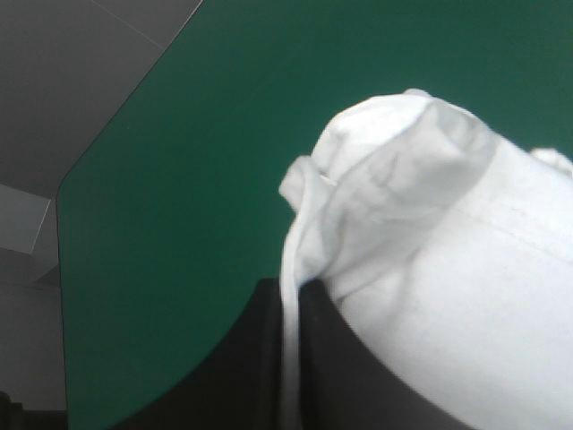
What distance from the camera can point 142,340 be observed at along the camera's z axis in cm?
37.6

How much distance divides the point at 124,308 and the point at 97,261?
0.289ft

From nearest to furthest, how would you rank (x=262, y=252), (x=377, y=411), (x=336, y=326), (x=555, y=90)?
(x=377, y=411)
(x=336, y=326)
(x=555, y=90)
(x=262, y=252)

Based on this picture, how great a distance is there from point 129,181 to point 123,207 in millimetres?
30

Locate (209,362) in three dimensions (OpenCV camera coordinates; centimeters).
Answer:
(-1.3, 3.0, 7.9)

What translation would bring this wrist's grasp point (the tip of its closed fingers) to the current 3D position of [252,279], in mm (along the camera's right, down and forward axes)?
(-25, 29, 192)

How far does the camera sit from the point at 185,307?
35.3 centimetres

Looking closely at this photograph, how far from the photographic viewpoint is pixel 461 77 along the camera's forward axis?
25.1 cm

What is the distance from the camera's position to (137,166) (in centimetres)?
48.1

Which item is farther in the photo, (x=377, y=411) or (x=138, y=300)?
(x=138, y=300)

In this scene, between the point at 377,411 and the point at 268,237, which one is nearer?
the point at 377,411

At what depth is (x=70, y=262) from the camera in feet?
1.680

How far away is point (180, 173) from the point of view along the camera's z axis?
420 mm

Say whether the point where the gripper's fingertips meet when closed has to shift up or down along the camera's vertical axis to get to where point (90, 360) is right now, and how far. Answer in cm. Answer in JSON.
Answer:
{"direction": "down", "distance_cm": 12.3}

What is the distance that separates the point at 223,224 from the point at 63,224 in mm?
306

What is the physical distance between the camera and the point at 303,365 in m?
0.091

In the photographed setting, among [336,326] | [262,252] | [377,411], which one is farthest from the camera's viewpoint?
[262,252]

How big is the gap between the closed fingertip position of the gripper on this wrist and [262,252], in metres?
0.195

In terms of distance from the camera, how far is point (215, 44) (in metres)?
0.451

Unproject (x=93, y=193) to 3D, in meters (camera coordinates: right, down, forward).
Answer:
(-0.228, 0.000, 0.529)

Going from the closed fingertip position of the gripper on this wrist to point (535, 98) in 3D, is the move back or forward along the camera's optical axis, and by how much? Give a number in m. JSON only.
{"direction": "forward", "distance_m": 0.098}

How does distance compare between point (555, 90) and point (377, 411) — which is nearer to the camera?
point (377, 411)

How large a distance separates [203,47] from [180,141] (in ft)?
0.350

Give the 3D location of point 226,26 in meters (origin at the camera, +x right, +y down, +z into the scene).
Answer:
(-0.059, -0.168, 0.446)

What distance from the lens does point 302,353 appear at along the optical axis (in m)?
0.095

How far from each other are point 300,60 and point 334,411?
0.321 metres

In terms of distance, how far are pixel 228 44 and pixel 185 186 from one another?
0.480ft
